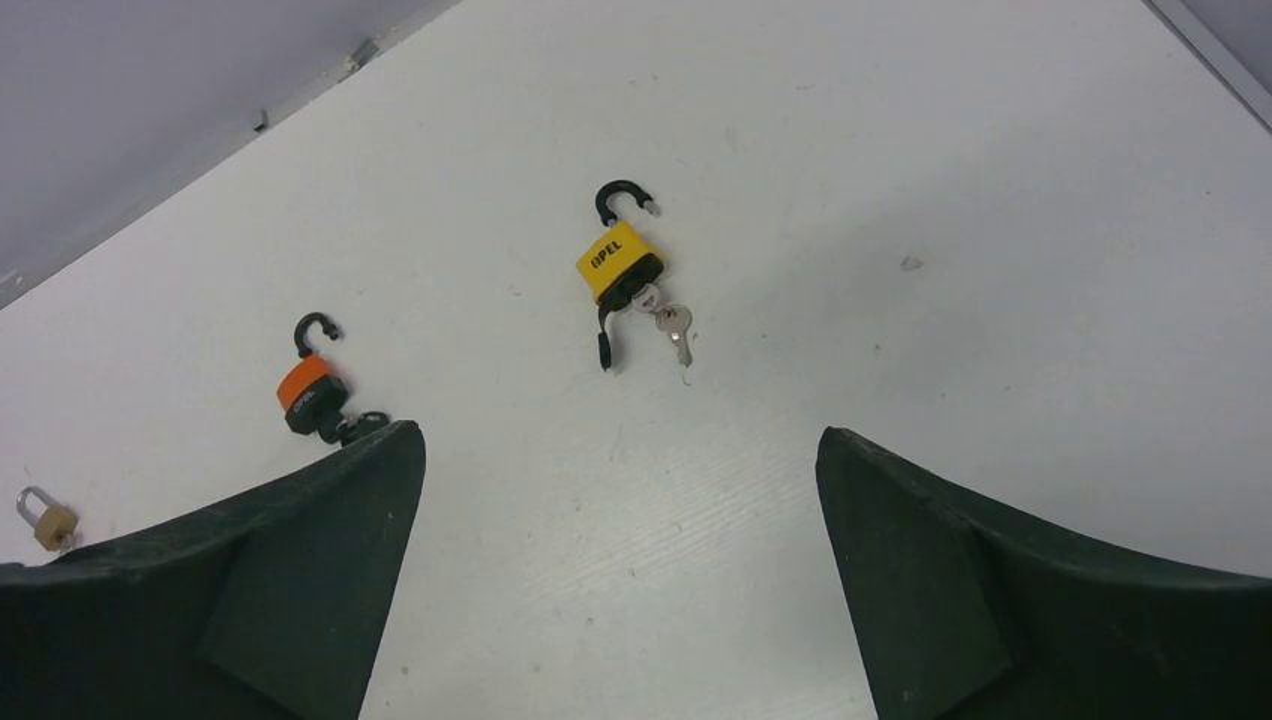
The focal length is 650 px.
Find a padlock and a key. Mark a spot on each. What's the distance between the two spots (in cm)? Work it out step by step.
Padlock: at (620, 263), depth: about 40.0 cm
Key: at (674, 318), depth: about 40.9 cm
Offset in the image plane: about 4.7 cm
Depth offset = 40.9 - 40.0 = 0.9 cm
Distance = sqrt(offset in the image plane^2 + depth offset^2) = sqrt(4.7^2 + 0.9^2) = 4.8 cm
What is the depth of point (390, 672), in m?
0.414
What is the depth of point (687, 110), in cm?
44.5
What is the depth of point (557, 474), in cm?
41.1
